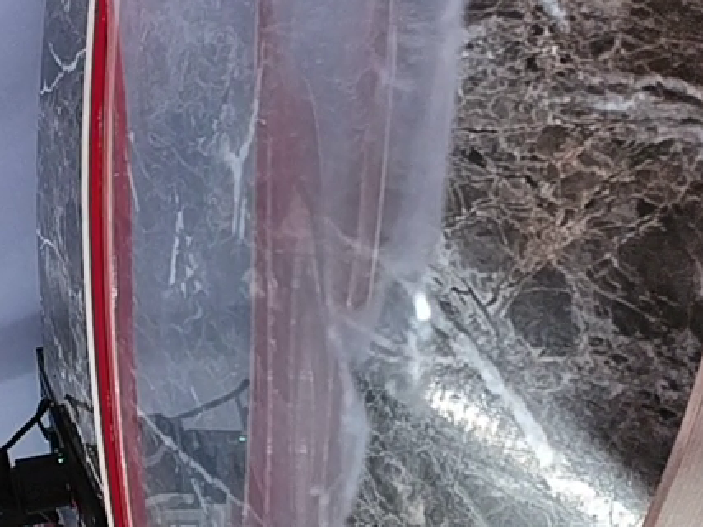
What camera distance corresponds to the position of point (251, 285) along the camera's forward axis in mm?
195

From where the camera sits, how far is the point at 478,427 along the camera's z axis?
0.122 metres

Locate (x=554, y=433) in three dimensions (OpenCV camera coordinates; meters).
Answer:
(0.042, 0.034, 0.107)

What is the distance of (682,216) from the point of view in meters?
0.084

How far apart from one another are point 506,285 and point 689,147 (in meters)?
0.047

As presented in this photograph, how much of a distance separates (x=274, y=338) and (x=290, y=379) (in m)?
0.015

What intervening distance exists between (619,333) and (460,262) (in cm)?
4.0

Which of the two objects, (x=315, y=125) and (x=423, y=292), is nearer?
(x=423, y=292)

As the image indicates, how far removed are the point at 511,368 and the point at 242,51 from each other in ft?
0.455

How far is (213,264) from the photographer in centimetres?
21.7

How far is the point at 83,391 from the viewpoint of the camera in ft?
1.489

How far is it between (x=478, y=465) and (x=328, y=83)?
0.351ft

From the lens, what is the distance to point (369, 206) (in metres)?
0.144

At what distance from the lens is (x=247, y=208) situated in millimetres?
192

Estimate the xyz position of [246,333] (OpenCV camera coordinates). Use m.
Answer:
(-0.038, 0.025, 0.200)

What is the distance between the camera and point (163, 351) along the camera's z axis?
270 millimetres

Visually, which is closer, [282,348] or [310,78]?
[310,78]

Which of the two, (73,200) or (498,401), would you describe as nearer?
(498,401)

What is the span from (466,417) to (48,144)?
509 mm

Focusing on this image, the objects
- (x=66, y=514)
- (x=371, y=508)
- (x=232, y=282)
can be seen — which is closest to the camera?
(x=371, y=508)

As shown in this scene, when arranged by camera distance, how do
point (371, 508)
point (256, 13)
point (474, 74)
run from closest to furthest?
point (474, 74), point (371, 508), point (256, 13)

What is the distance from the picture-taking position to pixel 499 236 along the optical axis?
11.4 centimetres

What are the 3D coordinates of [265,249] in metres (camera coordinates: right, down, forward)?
(-0.028, -0.005, 0.185)
